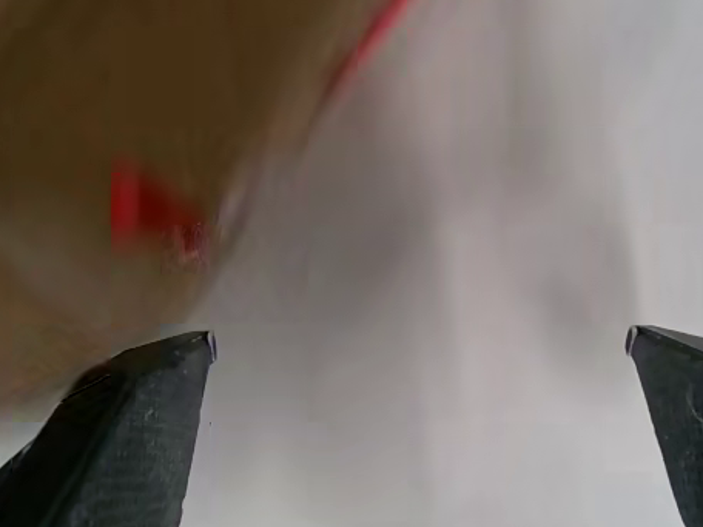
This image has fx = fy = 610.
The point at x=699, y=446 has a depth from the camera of 7.5 cm.
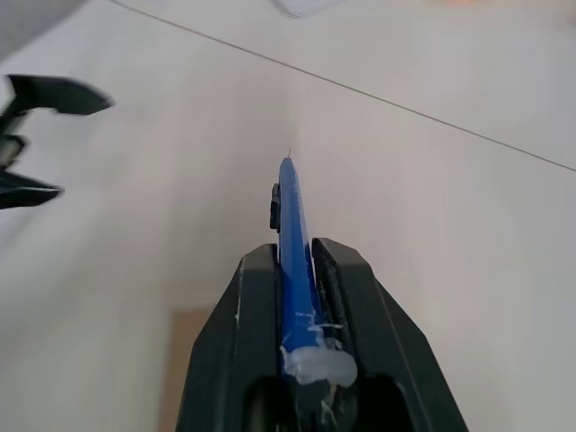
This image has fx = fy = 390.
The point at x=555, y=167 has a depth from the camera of 26.9 cm.
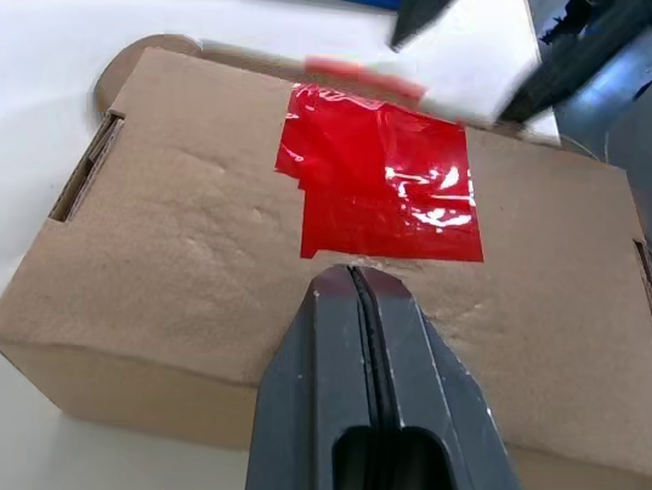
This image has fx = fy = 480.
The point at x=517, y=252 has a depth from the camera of 12.6 cm.
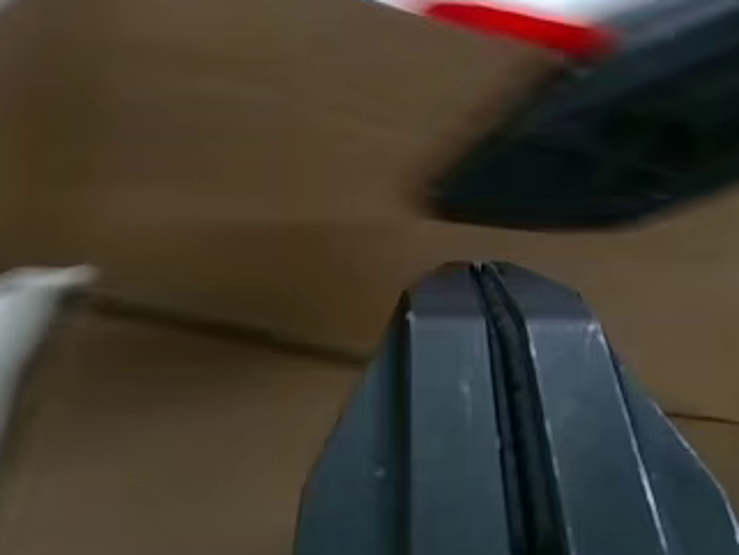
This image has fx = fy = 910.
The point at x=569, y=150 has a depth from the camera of 13.8 cm.
